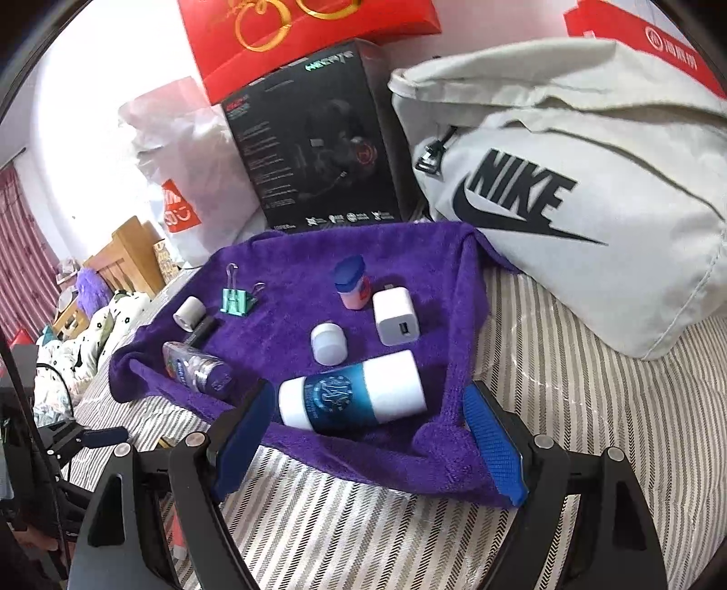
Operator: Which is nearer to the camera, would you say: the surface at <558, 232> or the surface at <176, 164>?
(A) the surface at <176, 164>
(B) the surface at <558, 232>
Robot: B
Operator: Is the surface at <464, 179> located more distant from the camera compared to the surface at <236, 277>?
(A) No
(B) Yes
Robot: A
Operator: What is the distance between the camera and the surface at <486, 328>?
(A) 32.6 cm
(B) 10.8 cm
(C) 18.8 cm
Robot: C
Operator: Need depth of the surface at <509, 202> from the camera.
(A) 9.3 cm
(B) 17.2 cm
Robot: B
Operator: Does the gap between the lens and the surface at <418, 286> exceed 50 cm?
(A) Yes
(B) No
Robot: B
